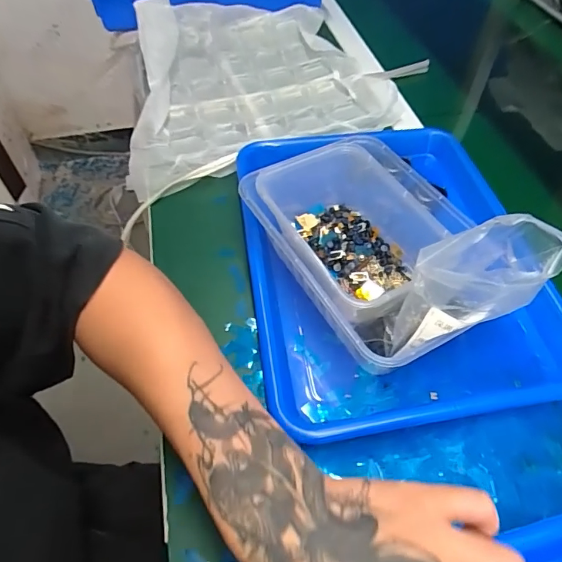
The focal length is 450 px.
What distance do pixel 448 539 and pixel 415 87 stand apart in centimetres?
104.9

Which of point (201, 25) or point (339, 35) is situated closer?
point (201, 25)

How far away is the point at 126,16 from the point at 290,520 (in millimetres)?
712

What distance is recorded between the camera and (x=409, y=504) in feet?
0.706

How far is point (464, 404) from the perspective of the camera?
0.995 feet

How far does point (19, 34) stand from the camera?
1.373 metres

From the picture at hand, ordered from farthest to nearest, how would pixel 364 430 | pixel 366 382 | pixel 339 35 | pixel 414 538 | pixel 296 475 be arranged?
pixel 339 35 > pixel 366 382 > pixel 364 430 > pixel 296 475 > pixel 414 538

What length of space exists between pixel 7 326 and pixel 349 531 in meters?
0.224

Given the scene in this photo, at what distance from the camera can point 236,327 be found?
1.249ft

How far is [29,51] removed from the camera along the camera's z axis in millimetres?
1444

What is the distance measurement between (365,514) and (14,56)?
1.734 metres

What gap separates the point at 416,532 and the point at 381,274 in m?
0.227

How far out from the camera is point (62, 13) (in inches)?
49.92

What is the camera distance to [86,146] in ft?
5.515

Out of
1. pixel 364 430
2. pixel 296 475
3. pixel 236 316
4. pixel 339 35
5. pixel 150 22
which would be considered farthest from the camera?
pixel 339 35

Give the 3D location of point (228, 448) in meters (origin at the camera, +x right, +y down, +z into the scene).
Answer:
(-0.026, 0.086, 0.231)

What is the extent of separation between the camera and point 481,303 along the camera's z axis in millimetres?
272

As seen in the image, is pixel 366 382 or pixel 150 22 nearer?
pixel 366 382

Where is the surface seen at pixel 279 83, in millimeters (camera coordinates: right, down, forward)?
(1, -264, 603)

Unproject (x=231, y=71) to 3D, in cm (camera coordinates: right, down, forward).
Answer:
(-6.7, -29.5, 63.8)

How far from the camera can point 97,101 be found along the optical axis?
154.1cm

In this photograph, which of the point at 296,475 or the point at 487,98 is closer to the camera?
the point at 296,475

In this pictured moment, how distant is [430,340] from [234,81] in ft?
1.611
